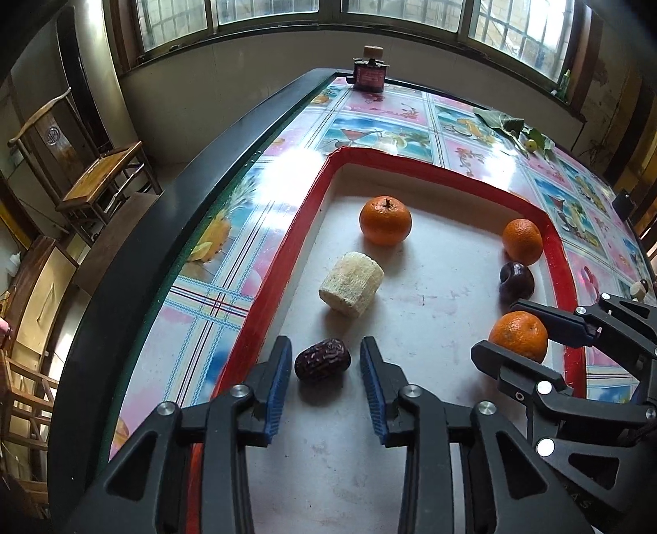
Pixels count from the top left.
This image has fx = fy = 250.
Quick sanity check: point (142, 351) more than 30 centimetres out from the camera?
No
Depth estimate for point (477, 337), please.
~13 centimetres
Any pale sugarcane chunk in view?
Yes
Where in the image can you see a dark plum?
(516, 283)
